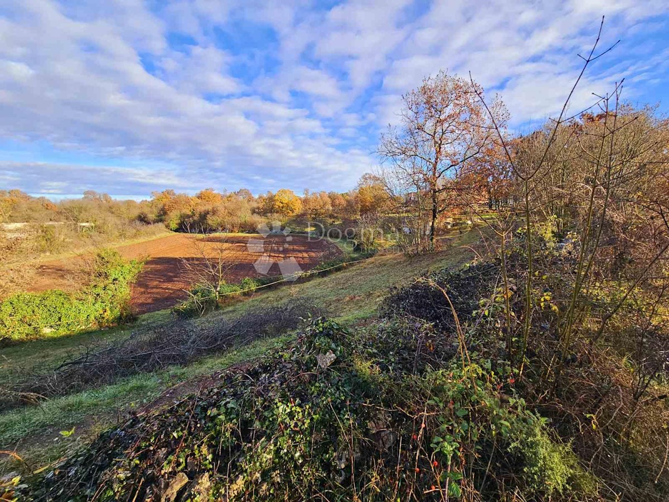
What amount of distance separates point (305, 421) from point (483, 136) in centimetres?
1162

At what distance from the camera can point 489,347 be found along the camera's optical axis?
2619 mm

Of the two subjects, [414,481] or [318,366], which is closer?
[414,481]

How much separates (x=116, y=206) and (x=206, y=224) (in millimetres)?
13519

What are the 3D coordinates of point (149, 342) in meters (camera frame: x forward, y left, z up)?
(6.18, 4.39, -2.16)

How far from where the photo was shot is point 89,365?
17.3 ft

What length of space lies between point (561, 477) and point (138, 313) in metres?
15.3

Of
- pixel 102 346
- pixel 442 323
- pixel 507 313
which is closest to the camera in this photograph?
pixel 507 313

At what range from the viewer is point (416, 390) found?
2.29 m

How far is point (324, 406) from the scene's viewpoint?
7.46 feet

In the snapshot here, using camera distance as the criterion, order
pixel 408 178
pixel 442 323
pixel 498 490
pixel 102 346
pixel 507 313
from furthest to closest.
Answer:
pixel 408 178 → pixel 102 346 → pixel 442 323 → pixel 507 313 → pixel 498 490

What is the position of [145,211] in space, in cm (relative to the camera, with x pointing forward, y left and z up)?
(4022, 2917, 614)

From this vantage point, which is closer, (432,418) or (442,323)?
(432,418)

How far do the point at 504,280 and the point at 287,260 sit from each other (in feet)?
61.5

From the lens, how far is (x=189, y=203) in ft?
134

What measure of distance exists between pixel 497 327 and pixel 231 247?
18.8m

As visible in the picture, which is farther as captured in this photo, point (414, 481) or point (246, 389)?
point (246, 389)

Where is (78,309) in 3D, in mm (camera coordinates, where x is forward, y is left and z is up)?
(10070, 9886, -2270)

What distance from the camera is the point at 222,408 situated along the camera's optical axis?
226 centimetres

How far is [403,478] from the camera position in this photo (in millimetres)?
1916

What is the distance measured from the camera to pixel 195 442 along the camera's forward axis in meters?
2.05

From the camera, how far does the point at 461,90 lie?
10.7 meters

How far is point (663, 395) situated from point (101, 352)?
8.65 m
